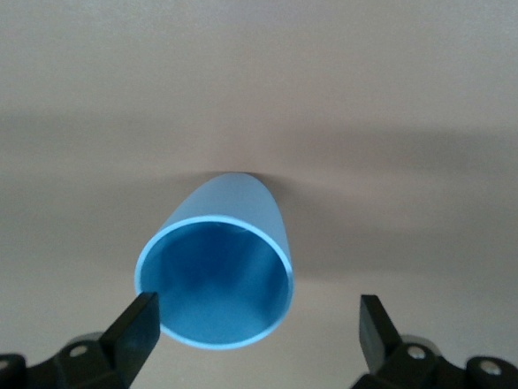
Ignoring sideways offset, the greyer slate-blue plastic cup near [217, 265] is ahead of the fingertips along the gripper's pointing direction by 0.072 m.
